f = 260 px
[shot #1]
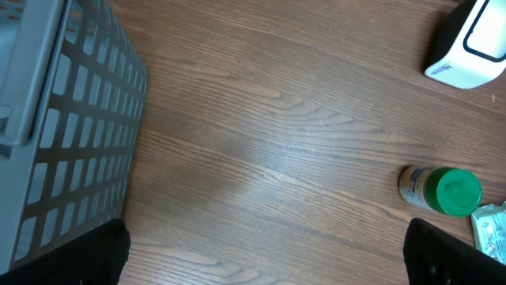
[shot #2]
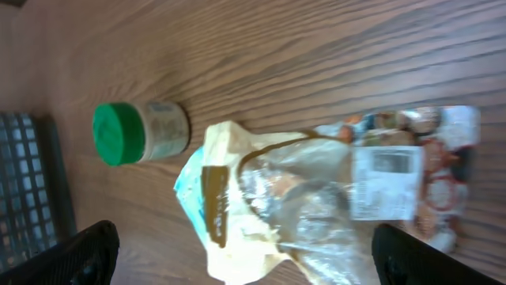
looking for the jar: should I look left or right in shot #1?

Right

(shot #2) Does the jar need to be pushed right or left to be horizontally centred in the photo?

Right

